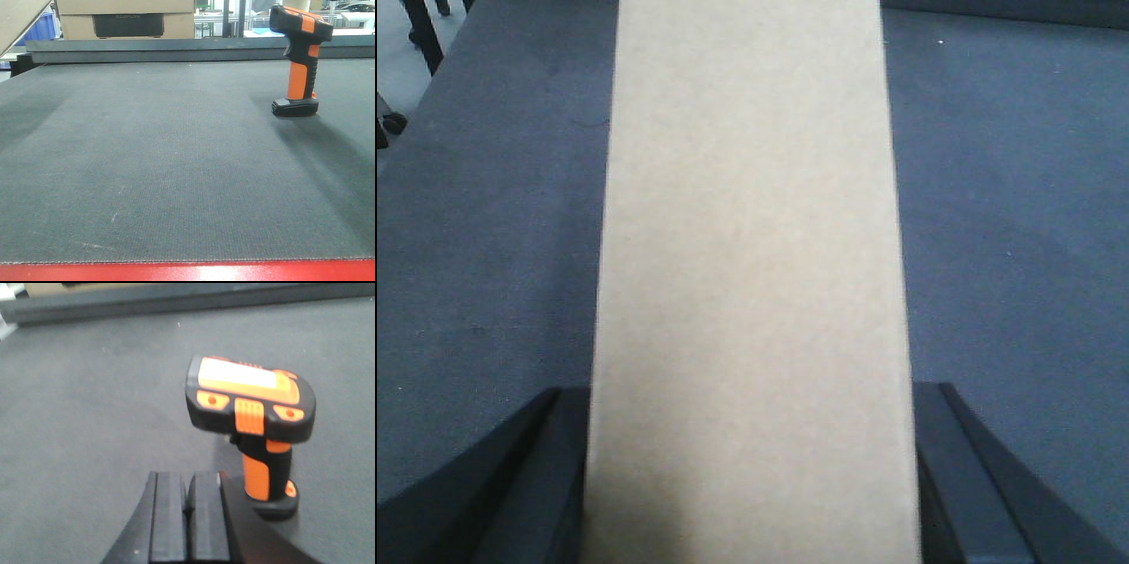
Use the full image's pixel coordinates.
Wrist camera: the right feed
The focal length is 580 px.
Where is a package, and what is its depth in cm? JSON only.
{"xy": [751, 212], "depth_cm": 9.2}
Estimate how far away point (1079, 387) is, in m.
0.451
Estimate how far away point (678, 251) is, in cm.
9.1
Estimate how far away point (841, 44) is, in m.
0.103
